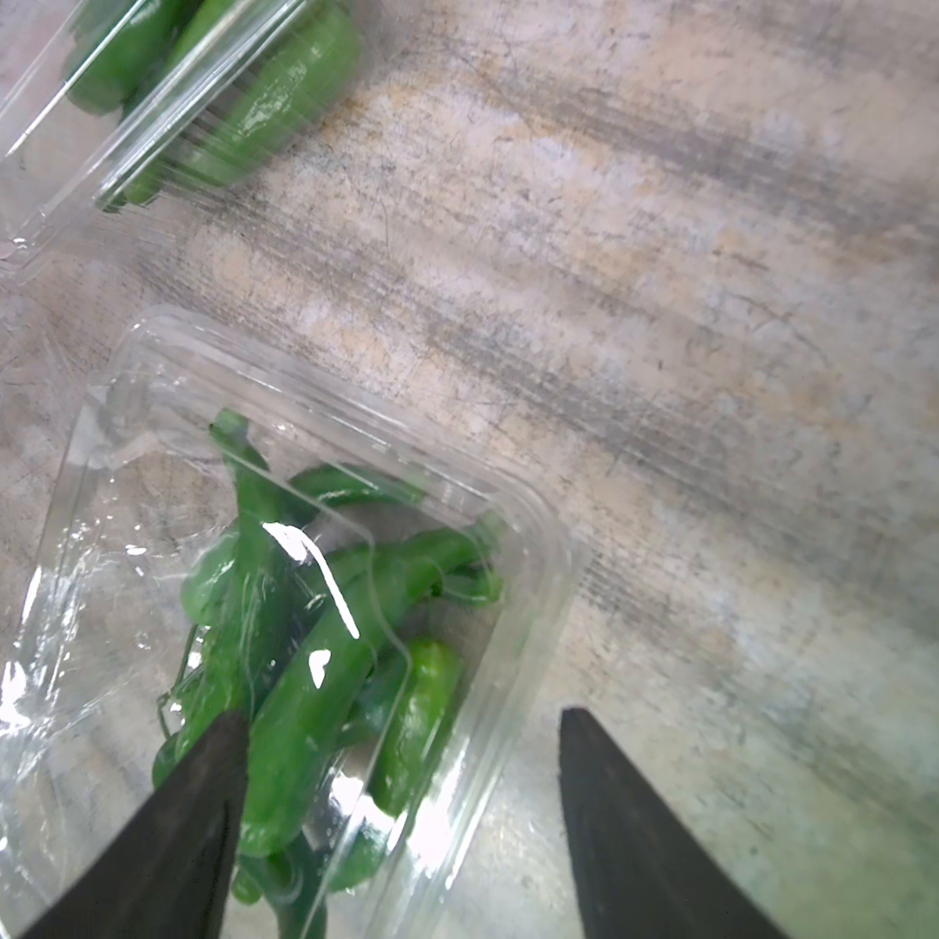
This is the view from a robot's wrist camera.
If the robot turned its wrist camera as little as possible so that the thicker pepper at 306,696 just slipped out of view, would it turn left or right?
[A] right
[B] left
[A]
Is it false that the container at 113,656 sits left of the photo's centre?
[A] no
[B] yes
[A]
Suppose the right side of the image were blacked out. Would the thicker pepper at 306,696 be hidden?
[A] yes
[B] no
[B]
